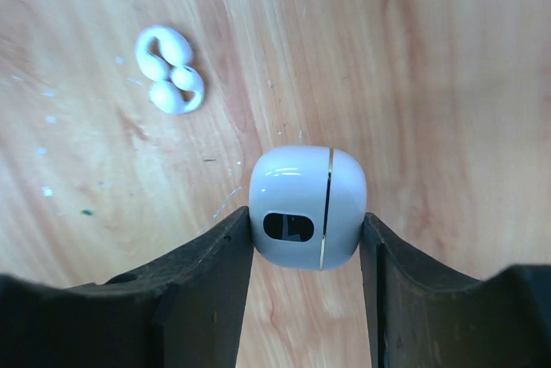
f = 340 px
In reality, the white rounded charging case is 42 mm wide.
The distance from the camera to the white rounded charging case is 120 mm.
